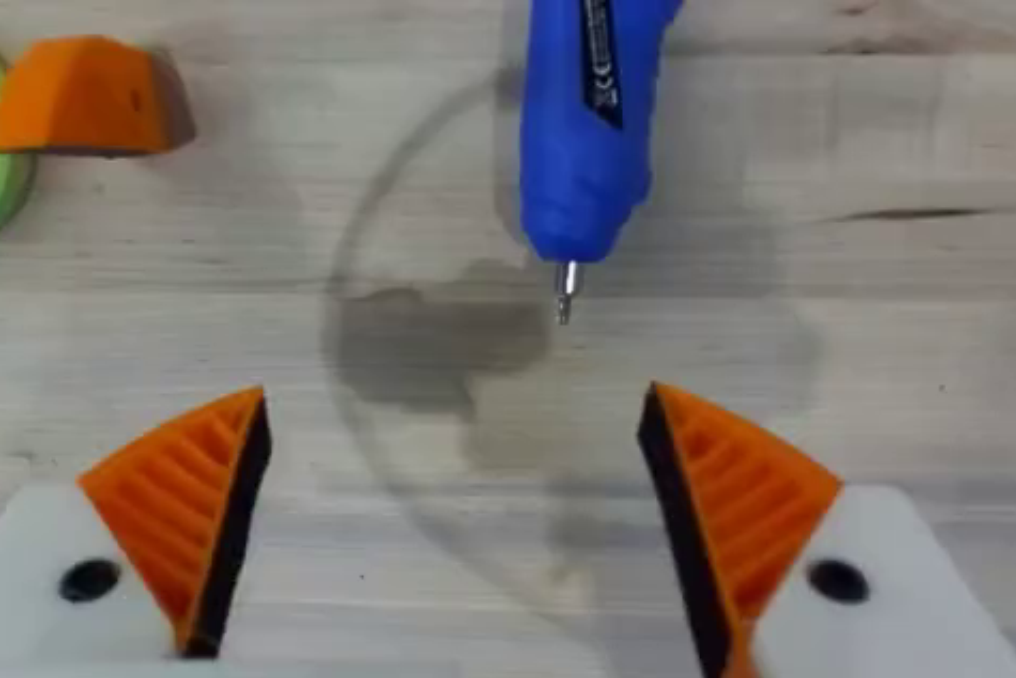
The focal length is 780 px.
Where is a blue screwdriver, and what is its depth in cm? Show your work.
Pixel: (593, 56)
Edges: (520, 151), (649, 165)
Span in the image = √((649 - 520)² + (165 - 151)²) = 130 px
Physical span ≈ 4.6 cm
Depth = focal length × physical span / span in the image = 780 × 4.6 / 130 = 27.6 cm
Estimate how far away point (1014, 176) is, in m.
0.30
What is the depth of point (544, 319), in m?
0.33
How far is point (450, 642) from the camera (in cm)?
36.6
